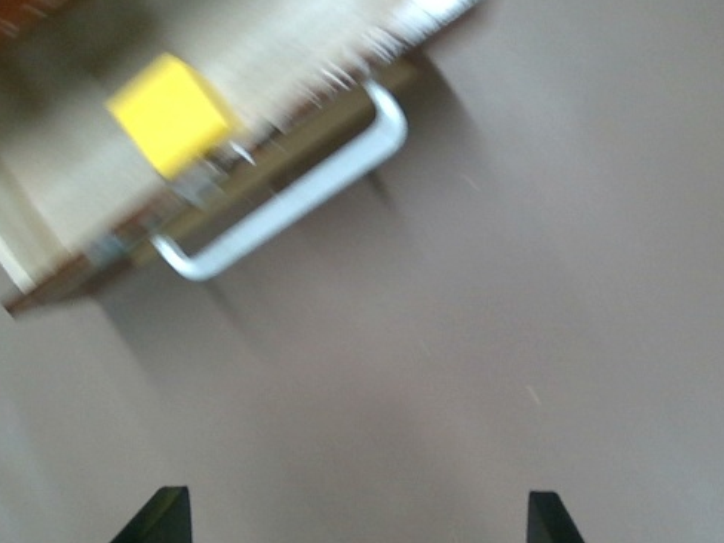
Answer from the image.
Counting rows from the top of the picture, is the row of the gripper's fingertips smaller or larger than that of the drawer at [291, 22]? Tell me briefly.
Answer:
The row number is larger for the gripper's fingertips.
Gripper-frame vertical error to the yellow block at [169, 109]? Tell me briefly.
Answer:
It's 14.6 centimetres up in the gripper's frame.
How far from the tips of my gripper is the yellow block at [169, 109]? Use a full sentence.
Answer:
From the end effector fingertips to the yellow block at [169, 109] it is 25.7 centimetres.
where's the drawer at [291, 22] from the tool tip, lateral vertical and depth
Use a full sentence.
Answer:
Getting the fingertips onto the drawer at [291, 22] requires moving 5.7 centimetres left, 20.8 centimetres up and 22.2 centimetres forward.
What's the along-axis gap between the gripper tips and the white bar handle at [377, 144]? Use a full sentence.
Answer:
Looking down the gripper's axis, the fingertips are behind the white bar handle at [377, 144] by 18.0 centimetres.
